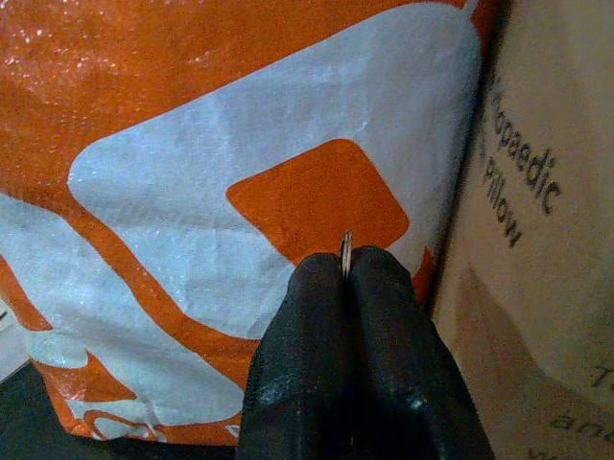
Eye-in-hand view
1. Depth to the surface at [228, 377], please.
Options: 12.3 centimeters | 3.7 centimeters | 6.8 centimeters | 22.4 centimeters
22.4 centimeters
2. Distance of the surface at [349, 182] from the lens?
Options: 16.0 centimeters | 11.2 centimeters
16.0 centimeters
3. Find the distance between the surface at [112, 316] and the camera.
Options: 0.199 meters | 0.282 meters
0.199 meters
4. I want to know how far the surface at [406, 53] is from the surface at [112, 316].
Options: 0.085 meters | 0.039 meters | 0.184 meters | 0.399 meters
0.184 meters
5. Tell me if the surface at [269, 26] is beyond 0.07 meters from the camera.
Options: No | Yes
Yes
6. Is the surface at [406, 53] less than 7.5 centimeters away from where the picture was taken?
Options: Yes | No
No
